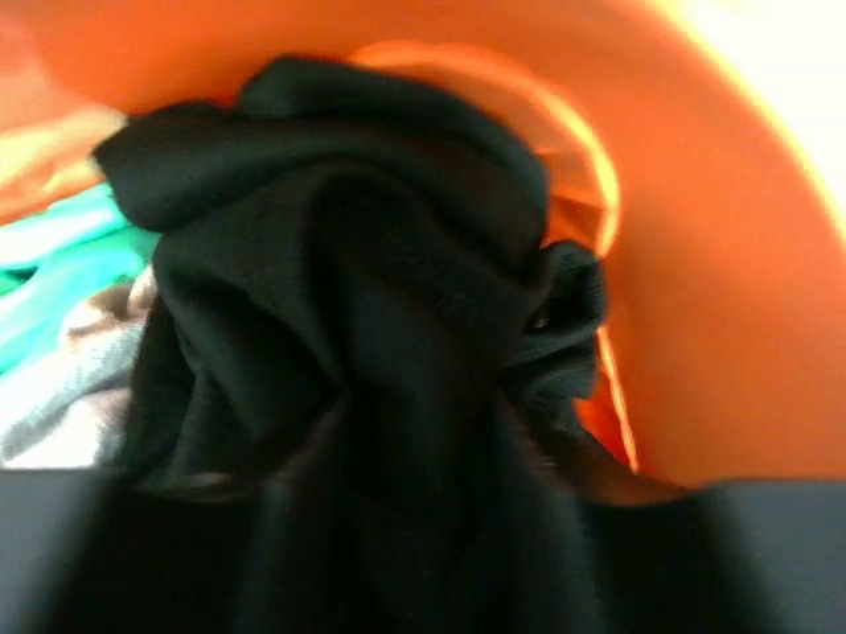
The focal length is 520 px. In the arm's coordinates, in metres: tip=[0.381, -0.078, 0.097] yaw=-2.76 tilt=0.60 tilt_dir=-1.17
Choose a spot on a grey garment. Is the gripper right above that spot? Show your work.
Grey garment: at (62, 402)
Where the gripper would land: (419, 384)
Error right in the image ≈ -0.090 m
Error up in the image ≈ 0.005 m (measured in the arm's xy plane; from this camera angle, the point appears below the landing spot)
Image right, in the arm's axes = (cos(yaw), sin(yaw)) = (cos(-2.76), sin(-2.76)) = (-0.928, -0.372)
Image up, in the arm's axes = (-sin(yaw), cos(yaw)) = (0.372, -0.928)
Move = error right × image right + error up × image up = -0.090 × (-0.928, -0.372) + 0.005 × (0.372, -0.928) = (0.085, 0.029) m
Target = tip + move = (0.381, -0.078) + (0.085, 0.029) = (0.466, -0.049) m
Length of the move = √(0.085² + 0.029²) = 0.090 m
Lined up (within 0.02 m)? 0.090 ≥ 0.02, so no
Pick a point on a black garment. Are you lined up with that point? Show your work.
Black garment: at (353, 270)
Where the gripper would land: (419, 384)
Error right in the image ≈ -0.014 m
Error up in the image ≈ 0.039 m
Image right, in the arm's axes = (cos(yaw), sin(yaw)) = (cos(-2.76), sin(-2.76)) = (-0.928, -0.372)
Image up, in the arm's axes = (-sin(yaw), cos(yaw)) = (0.372, -0.928)
Move = error right × image right + error up × image up = -0.014 × (-0.928, -0.372) + 0.039 × (0.372, -0.928) = (0.028, -0.031) m
Target = tip + move = (0.381, -0.078) + (0.028, -0.031) = (0.409, -0.109) m
Length of the move = √(0.028² + (-0.031)²) = 0.042 m
Lined up (within 0.02 m)? 0.042 ≥ 0.02, so no
